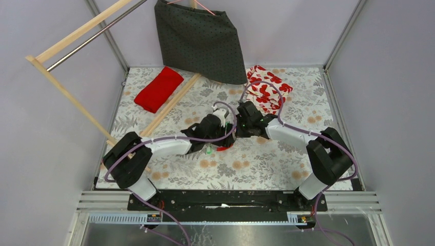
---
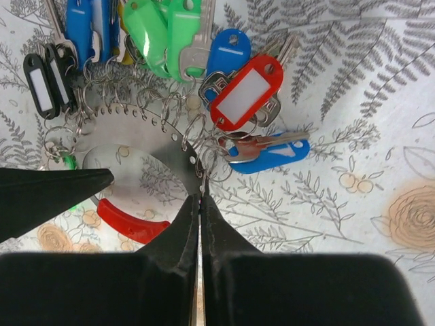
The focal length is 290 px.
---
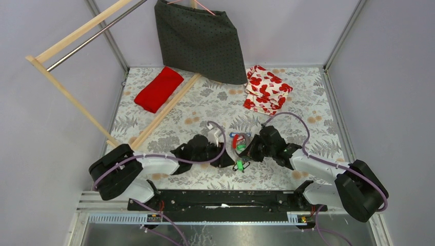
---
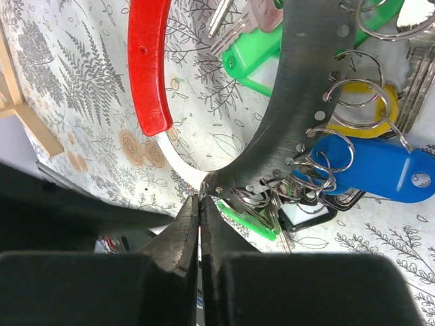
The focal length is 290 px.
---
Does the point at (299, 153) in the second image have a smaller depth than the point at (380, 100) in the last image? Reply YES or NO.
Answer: NO
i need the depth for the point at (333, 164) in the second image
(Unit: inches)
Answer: approx. 7.0 in
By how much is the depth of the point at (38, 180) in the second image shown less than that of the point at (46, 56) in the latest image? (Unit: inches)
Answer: 8.1 in
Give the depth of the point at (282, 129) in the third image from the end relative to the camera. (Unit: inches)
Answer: approx. 7.1 in
